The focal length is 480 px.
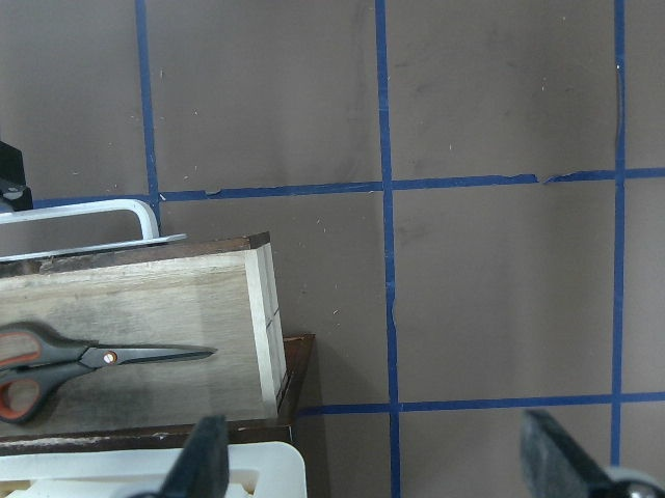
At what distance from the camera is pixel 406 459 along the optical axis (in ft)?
1.724

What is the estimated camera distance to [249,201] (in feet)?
1.644

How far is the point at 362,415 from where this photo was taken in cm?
52.2

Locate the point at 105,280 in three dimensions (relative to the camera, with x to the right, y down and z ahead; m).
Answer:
(-0.179, 0.024, 0.379)

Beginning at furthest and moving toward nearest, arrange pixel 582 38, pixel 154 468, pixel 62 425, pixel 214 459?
pixel 582 38, pixel 62 425, pixel 154 468, pixel 214 459

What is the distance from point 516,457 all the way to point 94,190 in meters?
0.533

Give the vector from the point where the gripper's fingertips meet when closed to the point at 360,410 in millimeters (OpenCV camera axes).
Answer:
(16, 115, 361)

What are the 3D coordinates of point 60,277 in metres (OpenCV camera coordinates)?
(-0.213, 0.021, 0.377)

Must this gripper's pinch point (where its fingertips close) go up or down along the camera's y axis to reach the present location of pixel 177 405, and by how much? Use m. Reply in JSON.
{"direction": "down", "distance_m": 0.067}

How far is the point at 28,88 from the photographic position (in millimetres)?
495

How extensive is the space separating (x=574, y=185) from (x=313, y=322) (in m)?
0.303

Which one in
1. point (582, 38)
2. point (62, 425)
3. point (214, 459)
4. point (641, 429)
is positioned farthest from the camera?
point (641, 429)

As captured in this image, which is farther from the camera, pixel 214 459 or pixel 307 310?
pixel 307 310

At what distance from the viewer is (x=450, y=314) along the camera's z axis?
508mm

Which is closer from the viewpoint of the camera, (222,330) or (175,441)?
(175,441)

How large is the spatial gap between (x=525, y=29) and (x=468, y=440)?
43.0cm

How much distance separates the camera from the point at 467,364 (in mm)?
513

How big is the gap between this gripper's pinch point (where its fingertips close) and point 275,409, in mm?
197

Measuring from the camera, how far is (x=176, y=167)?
499 mm

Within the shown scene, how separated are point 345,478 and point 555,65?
0.485 m

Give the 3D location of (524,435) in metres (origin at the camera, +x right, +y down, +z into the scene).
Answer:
(0.056, 0.055, 0.143)

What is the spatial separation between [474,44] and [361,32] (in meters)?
0.113

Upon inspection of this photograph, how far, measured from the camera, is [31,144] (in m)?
0.500

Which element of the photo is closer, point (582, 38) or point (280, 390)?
point (280, 390)

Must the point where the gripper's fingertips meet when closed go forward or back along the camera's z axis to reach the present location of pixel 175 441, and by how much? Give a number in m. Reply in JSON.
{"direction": "forward", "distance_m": 0.145}

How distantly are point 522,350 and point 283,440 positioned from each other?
0.303 m

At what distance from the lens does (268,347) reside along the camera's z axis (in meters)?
0.346
